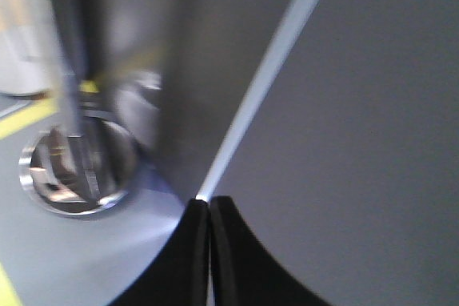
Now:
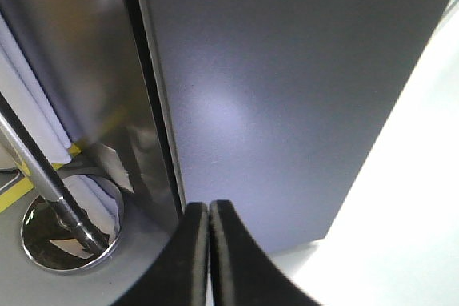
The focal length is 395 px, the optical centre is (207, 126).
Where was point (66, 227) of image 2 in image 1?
[72, 170]
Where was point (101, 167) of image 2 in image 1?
[115, 114]
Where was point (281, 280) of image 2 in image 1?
on the gripper
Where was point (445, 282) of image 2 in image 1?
hidden
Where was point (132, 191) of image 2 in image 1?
[151, 148]
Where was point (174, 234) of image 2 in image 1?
on the gripper
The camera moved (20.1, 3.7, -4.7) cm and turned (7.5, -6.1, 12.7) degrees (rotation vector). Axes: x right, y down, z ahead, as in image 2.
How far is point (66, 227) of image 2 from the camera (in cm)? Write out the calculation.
In image 1: (72, 170)
Lens distortion: small
Corrected for the turn = (72, 170) rotated by (-7.5, 6.1, -12.7) degrees = (133, 245)
Disparity in x = 133 - 66 = 67 px
Pixels from centre = 133 - 207 = -74 px
Depth = (focal length * move right - pixels from centre * move ahead) / disparity = (395 * 20.1 - (-74) * (-4.7)) / 67 = (7939.5 - 347.8) / 67 = 7591.7 / 67 = 113.3 cm
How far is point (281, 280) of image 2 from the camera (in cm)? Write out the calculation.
In image 1: it moves with the camera, so can't triangulate
Depth ≈ 7.7 cm
